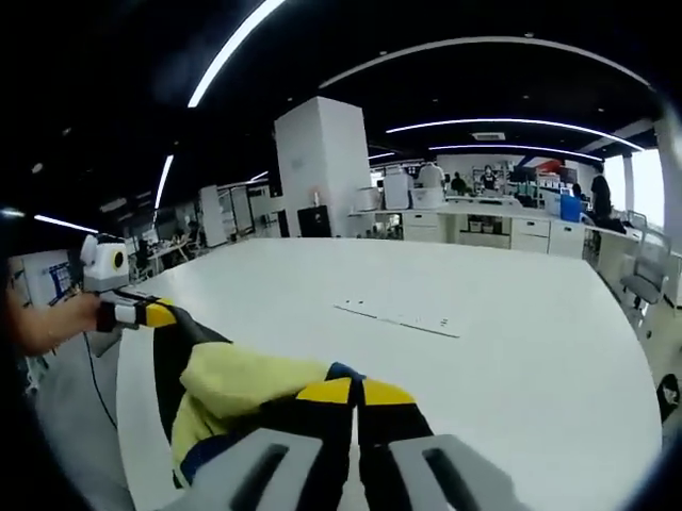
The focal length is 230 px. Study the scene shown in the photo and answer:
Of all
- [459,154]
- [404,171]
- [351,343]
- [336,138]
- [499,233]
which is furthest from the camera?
[459,154]

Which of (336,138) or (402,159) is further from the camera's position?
(402,159)

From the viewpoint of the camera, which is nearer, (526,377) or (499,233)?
(526,377)

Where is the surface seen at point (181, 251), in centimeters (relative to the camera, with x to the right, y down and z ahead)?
(-403.9, -52.9, 421.2)

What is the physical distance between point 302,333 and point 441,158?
691.6 centimetres

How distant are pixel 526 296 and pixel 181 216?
273.09 inches

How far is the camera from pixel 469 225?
414.3 cm

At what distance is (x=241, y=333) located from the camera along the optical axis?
449 mm

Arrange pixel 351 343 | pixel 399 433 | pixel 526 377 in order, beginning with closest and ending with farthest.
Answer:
1. pixel 399 433
2. pixel 526 377
3. pixel 351 343

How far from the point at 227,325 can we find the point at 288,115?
331.8 cm

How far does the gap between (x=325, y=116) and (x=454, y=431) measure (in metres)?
3.178

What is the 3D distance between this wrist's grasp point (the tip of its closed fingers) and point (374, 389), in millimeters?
27

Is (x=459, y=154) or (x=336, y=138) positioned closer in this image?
(x=336, y=138)

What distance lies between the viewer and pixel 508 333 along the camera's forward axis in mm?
322

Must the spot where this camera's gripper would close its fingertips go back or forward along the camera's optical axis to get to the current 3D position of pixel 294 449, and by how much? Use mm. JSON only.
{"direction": "back", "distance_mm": 78}

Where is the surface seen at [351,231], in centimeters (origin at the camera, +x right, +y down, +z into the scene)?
(-0.8, -57.3, 300.3)

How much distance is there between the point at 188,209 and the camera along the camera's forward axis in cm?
488.5

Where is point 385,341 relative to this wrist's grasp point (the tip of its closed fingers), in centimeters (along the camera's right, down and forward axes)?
(4.7, 6.2, 25.0)

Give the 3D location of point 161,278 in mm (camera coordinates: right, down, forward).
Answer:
(-1255, 29, 1091)

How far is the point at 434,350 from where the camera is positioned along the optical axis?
332 millimetres

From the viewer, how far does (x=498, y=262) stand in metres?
0.632

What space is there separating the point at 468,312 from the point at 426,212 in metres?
1.938

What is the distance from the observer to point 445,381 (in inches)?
10.51

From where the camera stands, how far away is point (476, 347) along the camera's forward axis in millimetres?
314

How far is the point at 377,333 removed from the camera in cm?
40.2

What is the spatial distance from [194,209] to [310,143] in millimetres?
4601

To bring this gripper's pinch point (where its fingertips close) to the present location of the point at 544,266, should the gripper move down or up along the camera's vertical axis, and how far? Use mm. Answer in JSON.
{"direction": "up", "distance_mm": 79}
